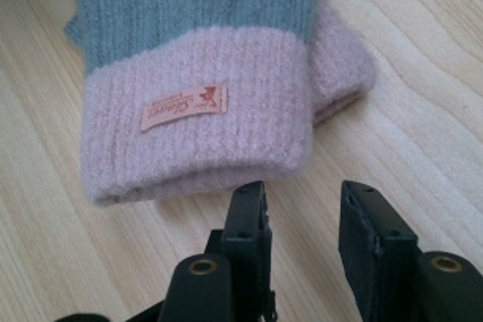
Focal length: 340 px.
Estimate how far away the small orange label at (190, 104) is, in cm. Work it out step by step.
Actual span: about 2.9 cm
Opposite edges: (143, 115), (226, 96)
Span in the image = sqrt((226 - 143)^2 + (115 - 96)^2) = 85 px
Depth = focal length * actual span / span in the image = 340 * 2.9 / 85 = 11.6 cm
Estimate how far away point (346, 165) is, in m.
0.138
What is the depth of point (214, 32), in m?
0.116
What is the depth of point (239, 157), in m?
0.104
